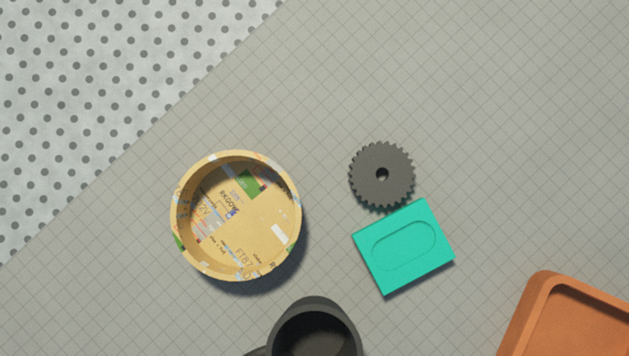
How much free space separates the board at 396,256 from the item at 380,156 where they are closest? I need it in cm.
0.6

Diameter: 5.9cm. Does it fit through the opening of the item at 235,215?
yes

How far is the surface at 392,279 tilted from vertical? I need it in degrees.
90

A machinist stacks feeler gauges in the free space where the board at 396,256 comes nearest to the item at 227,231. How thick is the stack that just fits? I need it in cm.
4.5

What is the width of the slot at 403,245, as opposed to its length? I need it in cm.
2.9

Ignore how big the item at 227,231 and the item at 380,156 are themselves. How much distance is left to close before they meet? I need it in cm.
4.6

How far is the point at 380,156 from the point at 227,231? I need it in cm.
15.1

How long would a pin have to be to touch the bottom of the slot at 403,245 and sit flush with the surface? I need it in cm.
0.3

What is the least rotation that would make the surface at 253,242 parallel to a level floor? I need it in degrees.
0

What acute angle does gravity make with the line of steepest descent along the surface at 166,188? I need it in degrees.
90

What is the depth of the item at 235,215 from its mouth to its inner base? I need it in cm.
3.7

